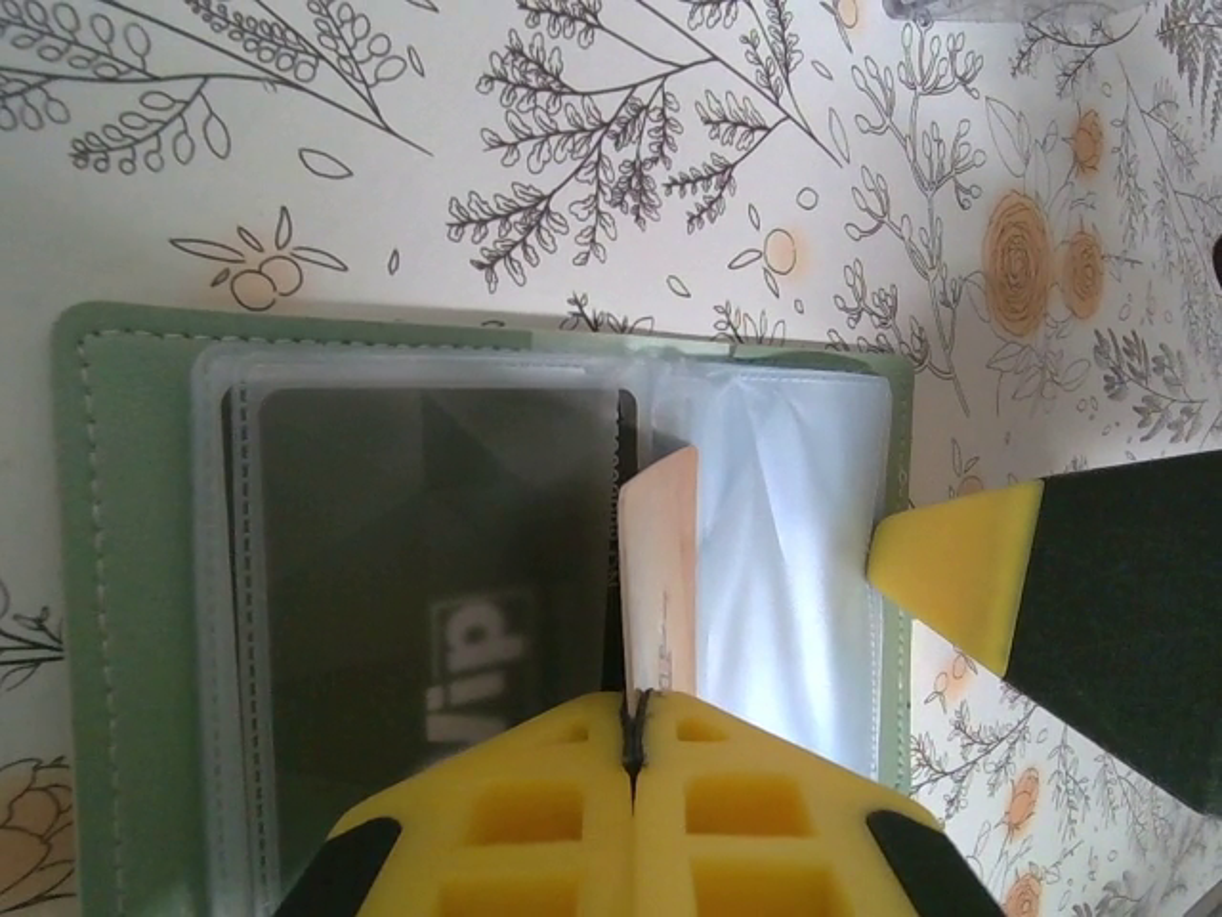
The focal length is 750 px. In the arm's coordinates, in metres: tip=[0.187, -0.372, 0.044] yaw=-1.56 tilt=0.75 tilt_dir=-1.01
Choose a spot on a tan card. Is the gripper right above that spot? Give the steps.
Tan card: at (659, 554)
Where the gripper would land: (522, 671)
Error right in the picture ≈ 0.013 m
Error up in the picture ≈ 0.020 m
Picture right, in the arm's axes = (cos(yaw), sin(yaw)) = (cos(-1.56), sin(-1.56)) = (0.011, -1.000)
Picture up, in the arm's axes = (-sin(yaw), cos(yaw)) = (1.000, 0.011)
Move = error right × picture right + error up × picture up = 0.013 × (0.011, -1.000) + 0.020 × (1.000, 0.011) = (0.020, -0.013) m
Goal = tip + move = (0.187, -0.372) + (0.020, -0.013) = (0.207, -0.385) m
Length of the move = √(0.020² + (-0.013)²) = 0.024 m
Lined up (within 0.02 m)? 0.024 ≥ 0.02, so no
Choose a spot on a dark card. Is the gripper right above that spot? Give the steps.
Dark card: at (421, 612)
Where the gripper would land: (522, 671)
Error right in the picture ≈ -0.016 m
Error up in the picture ≈ 0.012 m
Picture right, in the arm's axes = (cos(yaw), sin(yaw)) = (cos(-1.56), sin(-1.56)) = (0.011, -1.000)
Picture up, in the arm's axes = (-sin(yaw), cos(yaw)) = (1.000, 0.011)
Move = error right × picture right + error up × picture up = -0.016 × (0.011, -1.000) + 0.012 × (1.000, 0.011) = (0.012, 0.016) m
Goal = tip + move = (0.187, -0.372) + (0.012, 0.016) = (0.199, -0.356) m
Length of the move = √(0.012² + 0.016²) = 0.02000 m
Lined up (within 0.02 m)? 0.02000 ≥ 0.02, so no
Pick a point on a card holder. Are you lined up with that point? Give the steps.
Card holder: at (134, 574)
Where the gripper would land: (522, 671)
Error right in the picture ≈ -0.050 m
Error up in the picture ≈ 0.023 m
Picture right, in the arm's axes = (cos(yaw), sin(yaw)) = (cos(-1.56), sin(-1.56)) = (0.011, -1.000)
Picture up, in the arm's axes = (-sin(yaw), cos(yaw)) = (1.000, 0.011)
Move = error right × picture right + error up × picture up = -0.050 × (0.011, -1.000) + 0.023 × (1.000, 0.011) = (0.022, 0.050) m
Goal = tip + move = (0.187, -0.372) + (0.022, 0.050) = (0.209, -0.322) m
Length of the move = √(0.022² + 0.050²) = 0.055 m
Lined up (within 0.02 m)? 0.055 ≥ 0.02, so no
